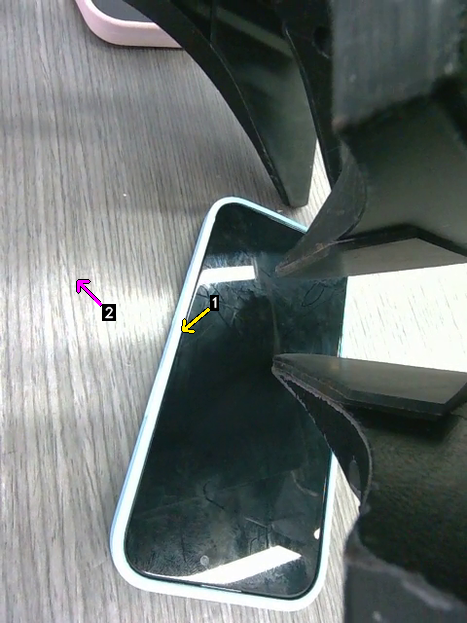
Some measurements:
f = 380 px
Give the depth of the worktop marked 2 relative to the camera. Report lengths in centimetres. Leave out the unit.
14.7
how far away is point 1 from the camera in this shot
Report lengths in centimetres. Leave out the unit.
15.0
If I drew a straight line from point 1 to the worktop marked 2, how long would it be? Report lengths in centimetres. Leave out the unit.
4.5
